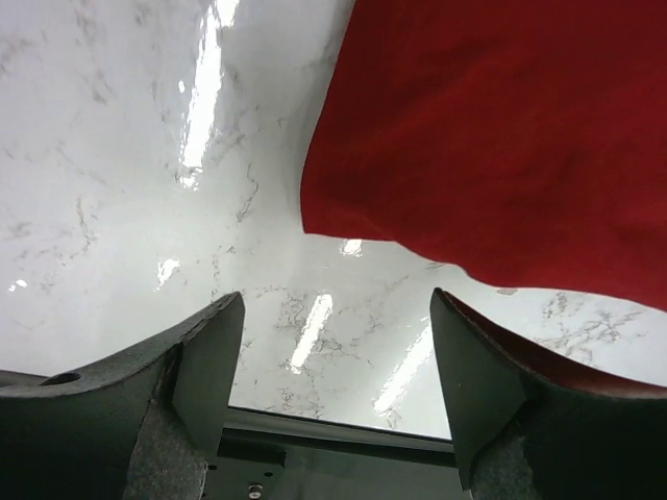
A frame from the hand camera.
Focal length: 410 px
<question>whats closer to the camera pixel 142,451 or pixel 235,479</question>
<answer>pixel 142,451</answer>
<question>Given pixel 206,302 and pixel 205,463, return the one closer to the camera.</question>
<answer>pixel 205,463</answer>
<question>What's the camera depth reading for pixel 150,421?</question>
<answer>~3.0 in</answer>
<question>From where this photo was taken, how far away is pixel 131,203?</question>
<answer>~7.0 in</answer>
